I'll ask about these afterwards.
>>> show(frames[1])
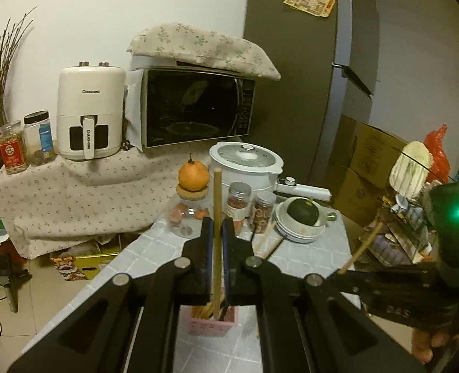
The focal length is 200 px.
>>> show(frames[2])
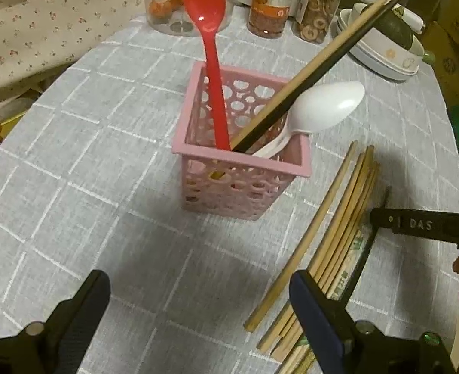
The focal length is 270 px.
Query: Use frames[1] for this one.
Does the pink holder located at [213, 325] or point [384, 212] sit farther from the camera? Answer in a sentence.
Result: It's point [384, 212].
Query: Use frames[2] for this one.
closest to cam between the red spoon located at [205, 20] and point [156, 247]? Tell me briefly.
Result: The red spoon located at [205, 20].
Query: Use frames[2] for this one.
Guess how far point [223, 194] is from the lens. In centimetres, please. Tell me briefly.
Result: About 20 centimeters from the camera.
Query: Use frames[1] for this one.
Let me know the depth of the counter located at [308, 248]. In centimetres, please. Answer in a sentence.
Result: The camera is 57 centimeters from the counter located at [308, 248].
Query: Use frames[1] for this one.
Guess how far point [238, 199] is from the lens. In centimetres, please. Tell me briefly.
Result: Somewhere near 53 centimeters.
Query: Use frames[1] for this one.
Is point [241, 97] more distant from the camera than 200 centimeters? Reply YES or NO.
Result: NO
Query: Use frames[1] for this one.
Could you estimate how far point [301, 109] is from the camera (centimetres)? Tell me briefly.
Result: Roughly 90 centimeters from the viewpoint.
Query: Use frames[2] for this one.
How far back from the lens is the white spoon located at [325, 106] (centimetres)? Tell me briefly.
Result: Estimated at 15 centimeters.
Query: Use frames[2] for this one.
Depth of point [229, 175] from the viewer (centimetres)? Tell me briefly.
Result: Looks like 17 centimeters.
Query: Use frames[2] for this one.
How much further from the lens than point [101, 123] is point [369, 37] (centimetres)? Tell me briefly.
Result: Something like 8 centimeters.
